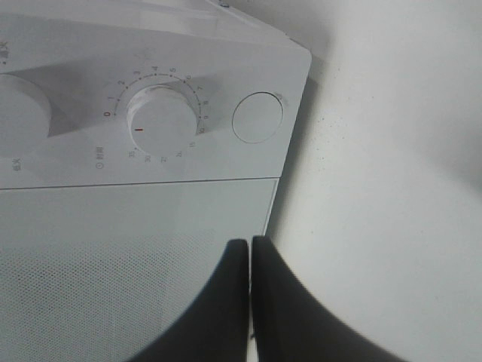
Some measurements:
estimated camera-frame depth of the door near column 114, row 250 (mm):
242
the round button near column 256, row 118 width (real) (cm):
3.4
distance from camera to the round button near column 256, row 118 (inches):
9.3
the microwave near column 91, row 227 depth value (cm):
22.9
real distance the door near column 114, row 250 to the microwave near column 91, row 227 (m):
0.023
